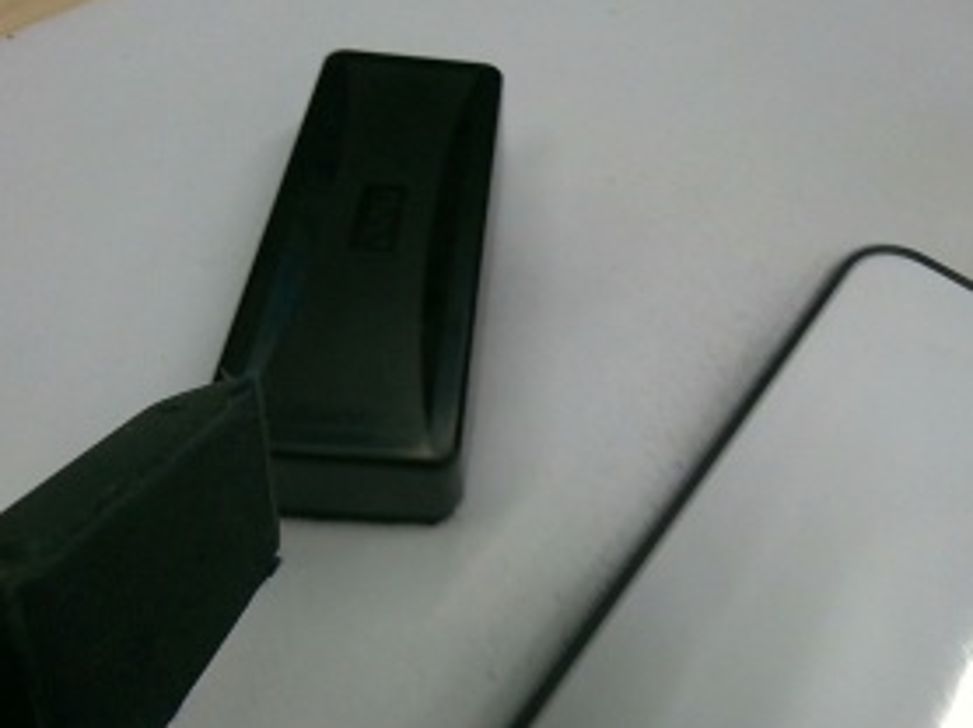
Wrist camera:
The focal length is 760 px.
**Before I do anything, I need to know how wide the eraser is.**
about 4.8 centimeters

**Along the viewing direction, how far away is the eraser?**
about 16.2 centimeters

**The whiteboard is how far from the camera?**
about 17.3 centimeters

